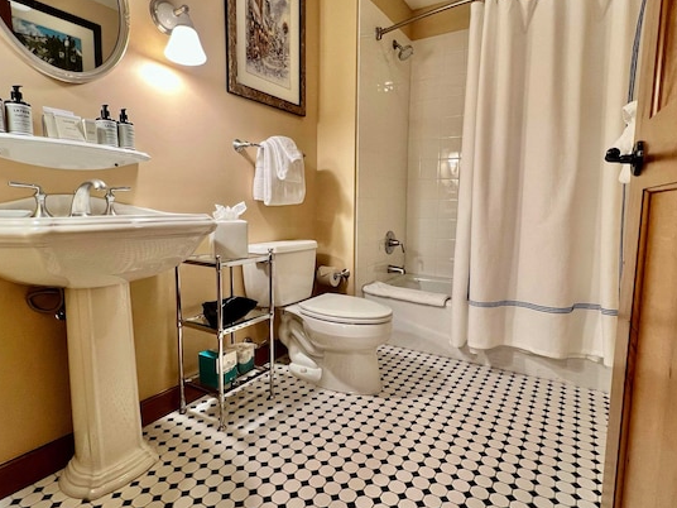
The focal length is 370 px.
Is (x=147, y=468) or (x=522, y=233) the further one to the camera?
(x=522, y=233)

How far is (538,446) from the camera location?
134 cm

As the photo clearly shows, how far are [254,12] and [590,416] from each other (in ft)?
7.71

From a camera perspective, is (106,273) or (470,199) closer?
(106,273)

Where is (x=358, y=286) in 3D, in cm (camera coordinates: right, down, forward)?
(12, 19, 222)

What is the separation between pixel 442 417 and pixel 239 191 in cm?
135

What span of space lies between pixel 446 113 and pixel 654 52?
2.06m

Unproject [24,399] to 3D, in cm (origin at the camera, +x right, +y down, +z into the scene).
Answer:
(-95, 44, 111)

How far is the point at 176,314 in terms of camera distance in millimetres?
1506

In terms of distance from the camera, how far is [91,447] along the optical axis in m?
1.10

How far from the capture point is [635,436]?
2.09 feet

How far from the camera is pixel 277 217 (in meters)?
1.99

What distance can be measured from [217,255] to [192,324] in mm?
291

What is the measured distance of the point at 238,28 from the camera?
5.50 feet

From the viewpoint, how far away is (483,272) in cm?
185

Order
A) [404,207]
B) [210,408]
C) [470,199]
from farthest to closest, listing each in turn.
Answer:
[404,207] > [470,199] > [210,408]

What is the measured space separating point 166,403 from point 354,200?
1.38 meters

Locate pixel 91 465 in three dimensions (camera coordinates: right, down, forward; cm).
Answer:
(-74, 63, 111)

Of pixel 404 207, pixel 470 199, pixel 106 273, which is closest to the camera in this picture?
pixel 106 273

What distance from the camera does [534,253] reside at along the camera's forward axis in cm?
179

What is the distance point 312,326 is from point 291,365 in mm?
333

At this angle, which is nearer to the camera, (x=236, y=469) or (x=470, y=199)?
(x=236, y=469)

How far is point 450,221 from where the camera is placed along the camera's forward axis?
2.64 metres
